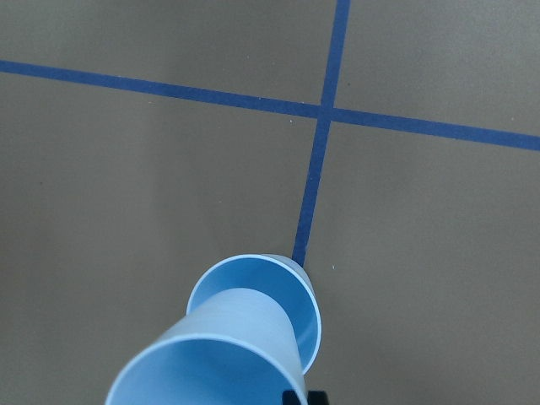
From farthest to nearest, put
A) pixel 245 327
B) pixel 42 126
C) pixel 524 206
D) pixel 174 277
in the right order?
1. pixel 42 126
2. pixel 174 277
3. pixel 524 206
4. pixel 245 327

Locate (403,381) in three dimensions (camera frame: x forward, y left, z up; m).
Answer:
(0.282, -0.097, -0.131)

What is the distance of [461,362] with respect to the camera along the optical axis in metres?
0.275

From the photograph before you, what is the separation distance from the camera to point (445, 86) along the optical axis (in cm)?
27.8

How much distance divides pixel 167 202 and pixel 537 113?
0.910ft

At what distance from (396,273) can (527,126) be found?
137 millimetres

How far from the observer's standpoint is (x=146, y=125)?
0.316 metres

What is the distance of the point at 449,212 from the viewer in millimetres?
277

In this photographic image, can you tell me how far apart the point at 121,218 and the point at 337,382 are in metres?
0.212

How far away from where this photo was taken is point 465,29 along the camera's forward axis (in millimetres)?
276

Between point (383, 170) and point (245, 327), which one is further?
point (383, 170)

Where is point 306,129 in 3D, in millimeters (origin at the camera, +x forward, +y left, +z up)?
(294, -28, 54)

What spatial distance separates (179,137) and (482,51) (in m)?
0.232

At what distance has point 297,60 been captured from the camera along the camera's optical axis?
0.969ft

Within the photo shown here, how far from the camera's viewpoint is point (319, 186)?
29.2cm

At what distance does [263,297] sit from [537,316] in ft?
0.676

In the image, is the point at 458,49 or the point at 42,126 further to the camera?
the point at 42,126

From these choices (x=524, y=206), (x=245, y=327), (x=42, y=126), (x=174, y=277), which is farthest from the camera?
(x=42, y=126)

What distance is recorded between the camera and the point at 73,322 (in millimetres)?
325

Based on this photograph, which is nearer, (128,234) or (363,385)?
(363,385)

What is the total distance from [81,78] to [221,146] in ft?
0.446

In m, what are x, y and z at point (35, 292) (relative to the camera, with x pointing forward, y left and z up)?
(0.331, 0.200, -0.078)

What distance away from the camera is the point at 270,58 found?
299mm
